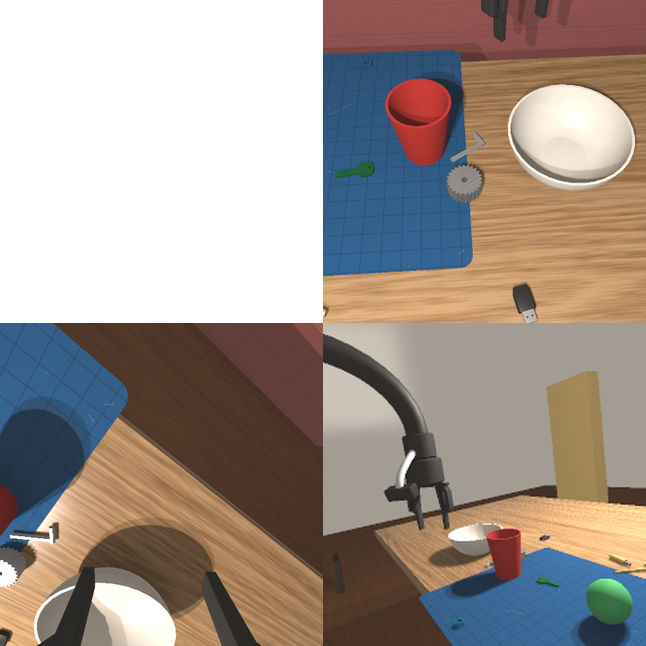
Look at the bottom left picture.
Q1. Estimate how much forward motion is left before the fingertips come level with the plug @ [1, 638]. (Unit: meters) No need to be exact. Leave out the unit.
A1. 0.10

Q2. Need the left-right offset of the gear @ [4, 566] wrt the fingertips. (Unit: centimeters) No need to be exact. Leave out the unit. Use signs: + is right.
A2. -15

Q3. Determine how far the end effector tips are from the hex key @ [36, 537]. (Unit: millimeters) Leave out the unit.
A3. 156

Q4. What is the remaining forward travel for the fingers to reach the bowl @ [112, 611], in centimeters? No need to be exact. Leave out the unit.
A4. 10

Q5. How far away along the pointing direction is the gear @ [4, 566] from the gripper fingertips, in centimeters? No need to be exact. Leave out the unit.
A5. 8

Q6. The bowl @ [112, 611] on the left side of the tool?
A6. Yes.

